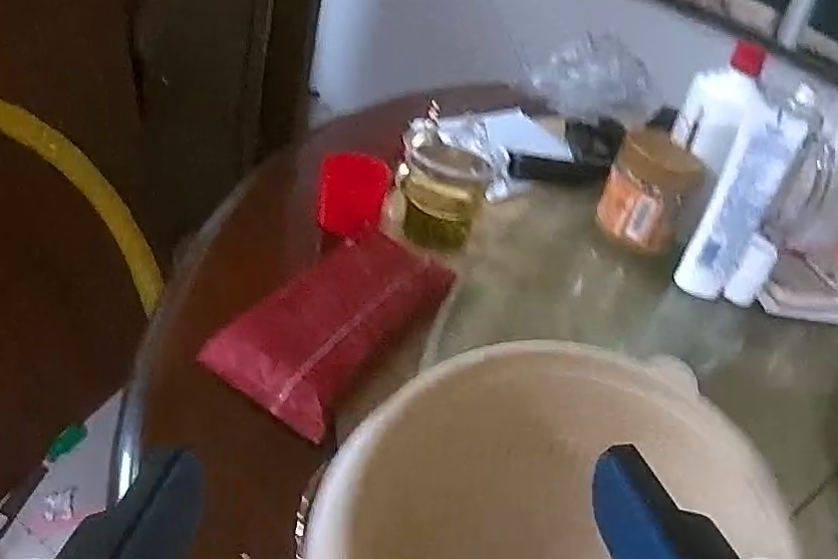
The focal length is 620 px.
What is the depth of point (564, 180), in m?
0.583
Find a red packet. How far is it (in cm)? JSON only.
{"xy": [327, 325], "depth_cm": 36.0}
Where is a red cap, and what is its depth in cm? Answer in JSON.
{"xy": [747, 58], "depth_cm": 42.2}
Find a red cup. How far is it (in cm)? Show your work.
Position in the image: (354, 195)
Edge pixels: (316, 193), (385, 199)
Size in the image = sqrt((385 - 316)**2 + (199 - 193)**2) = 69 px
Physical size ~ 5.2 cm
Depth = focal length * physical size / size in the image = 620 * 5.2 / 69 = 46.7 cm
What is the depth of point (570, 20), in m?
1.525
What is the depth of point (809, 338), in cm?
45.9
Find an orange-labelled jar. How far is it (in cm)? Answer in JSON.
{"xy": [650, 203], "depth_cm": 44.0}
